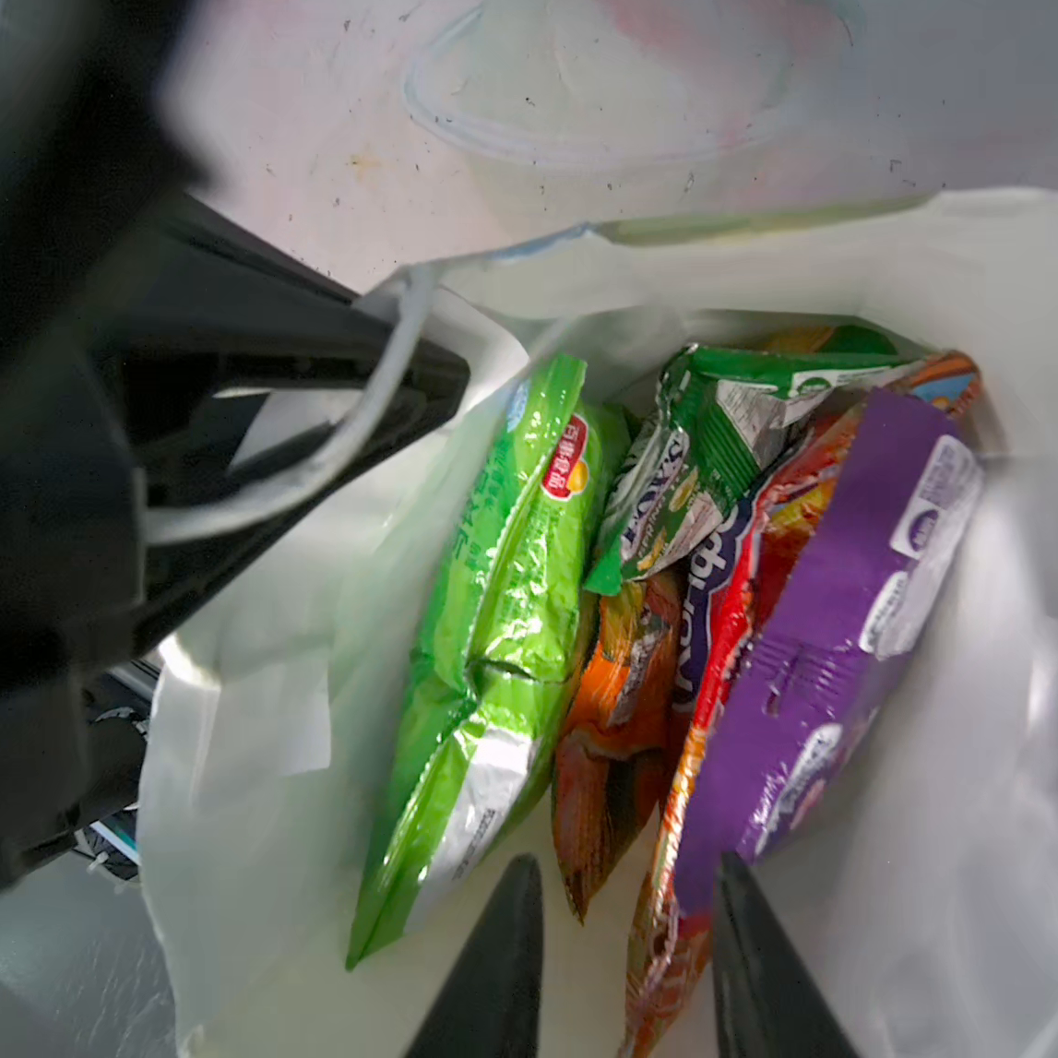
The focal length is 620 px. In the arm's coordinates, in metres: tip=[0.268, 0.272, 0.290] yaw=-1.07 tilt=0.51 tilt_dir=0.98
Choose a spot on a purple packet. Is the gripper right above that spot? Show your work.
Purple packet: at (833, 648)
Spot straight below the gripper: (686, 720)
Offset right in the image ≈ 0.037 m
Offset up in the image ≈ 0.022 m
Image right, in the arm's axes = (cos(yaw), sin(yaw)) = (cos(-1.07), sin(-1.07)) = (0.480, -0.877)
Image up, in the arm's axes = (-sin(yaw), cos(yaw)) = (0.877, 0.480)
Move = offset right * image right + offset up * image up = 0.037 * (0.480, -0.877) + 0.022 * (0.877, 0.480) = (0.037, -0.022) m
New position = tip + move = (0.268, 0.272) + (0.037, -0.022) = (0.305, 0.250) m
Length of the move = sqrt(0.037^2 + (-0.022)^2) = 0.043 m
Lined up (within 0.02 m)? 0.043 >= 0.02, so no
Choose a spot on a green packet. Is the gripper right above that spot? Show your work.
Green packet: at (506, 625)
Spot straight below the gripper: (686, 720)
Offset right in the image ≈ -0.052 m
Offset up in the image ≈ 0.023 m
Image right, in the arm's axes = (cos(yaw), sin(yaw)) = (cos(-1.07), sin(-1.07)) = (0.480, -0.877)
Image up, in the arm's axes = (-sin(yaw), cos(yaw)) = (0.877, 0.480)
Move = offset right * image right + offset up * image up = -0.052 * (0.480, -0.877) + 0.023 * (0.877, 0.480) = (-0.005, 0.057) m
New position = tip + move = (0.268, 0.272) + (-0.005, 0.057) = (0.263, 0.329) m
Length of the move = sqrt((-0.005)^2 + 0.057^2) = 0.057 m
Lined up (within 0.02 m)? 0.057 >= 0.02, so no
